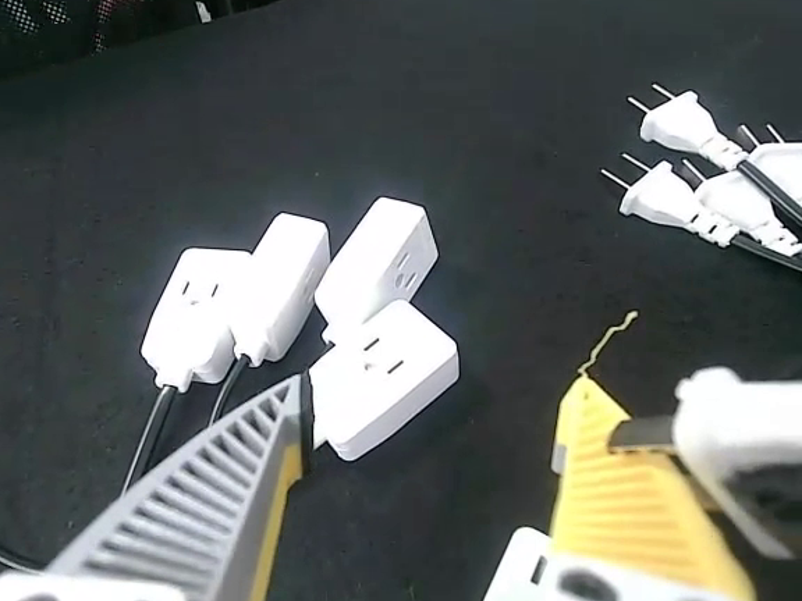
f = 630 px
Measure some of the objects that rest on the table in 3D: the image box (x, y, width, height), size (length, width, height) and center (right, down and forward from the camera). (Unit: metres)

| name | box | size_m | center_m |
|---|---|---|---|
| white two-prong plug | [315, 198, 122, 146] | [0.063, 0.025, 0.035] | [-0.010, -0.004, 0.245] |
| white two-prong plug | [141, 248, 108, 144] | [0.061, 0.032, 0.024] | [-0.078, 0.011, 0.244] |

